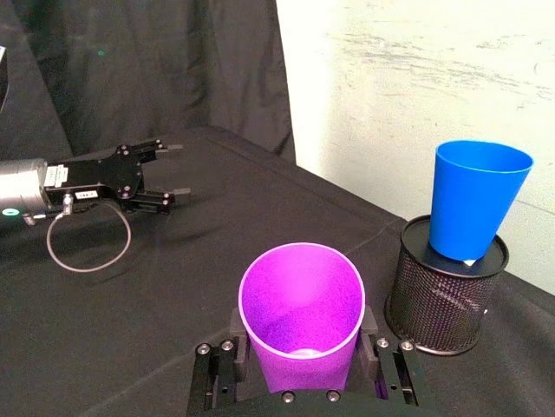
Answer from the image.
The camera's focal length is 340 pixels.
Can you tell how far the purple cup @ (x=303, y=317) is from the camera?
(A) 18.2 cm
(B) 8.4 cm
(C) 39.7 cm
(A)
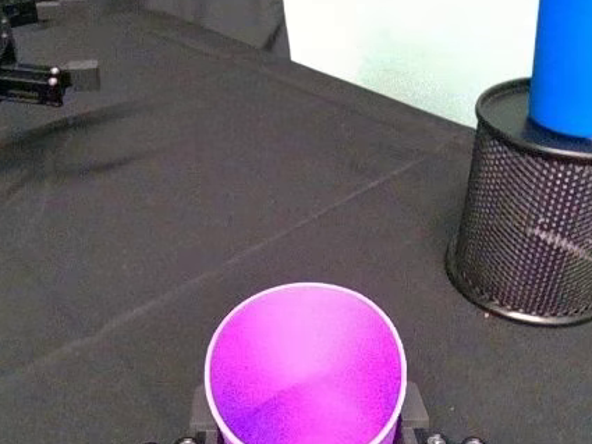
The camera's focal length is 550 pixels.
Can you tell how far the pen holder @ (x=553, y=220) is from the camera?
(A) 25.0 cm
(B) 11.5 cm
(A)
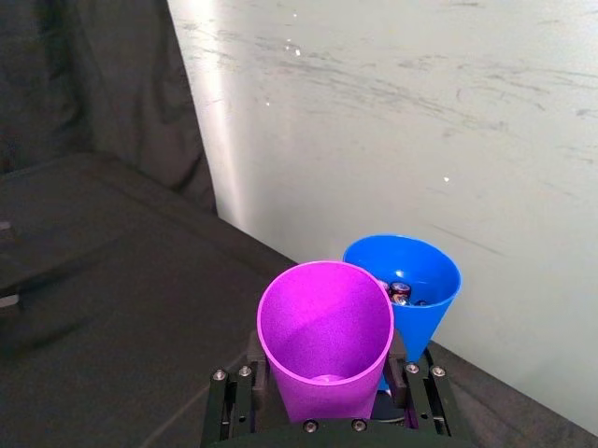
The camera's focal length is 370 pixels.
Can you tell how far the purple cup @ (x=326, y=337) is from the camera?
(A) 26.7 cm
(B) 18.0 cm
(B)
